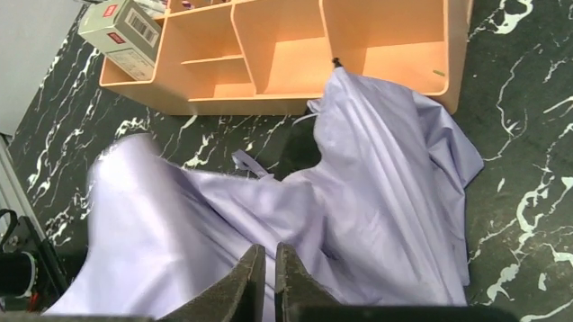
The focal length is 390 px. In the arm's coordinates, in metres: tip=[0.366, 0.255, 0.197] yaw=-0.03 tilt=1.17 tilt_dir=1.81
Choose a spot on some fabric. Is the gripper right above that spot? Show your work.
Fabric: pixel (366, 210)
Where the gripper would land: (351, 264)
Gap right in the picture: about 0.010 m
Gap up in the picture: about 0.029 m
Picture right, in the arm's axes = (cos(yaw), sin(yaw)) = (cos(-0.03), sin(-0.03)) = (1.000, -0.030)
Picture up, in the arm's axes = (-sin(yaw), cos(yaw)) = (0.030, 1.000)
Move = gap right * picture right + gap up * picture up = 0.010 * (1.000, -0.030) + 0.029 * (0.030, 1.000) = (0.011, 0.029) m
Target = tip + move = (0.366, 0.255) + (0.011, 0.029) = (0.377, 0.284) m
Length of the move = sqrt(0.011^2 + 0.029^2) = 0.031 m
Lined up (within 0.02 m)? 0.031 >= 0.02, so no
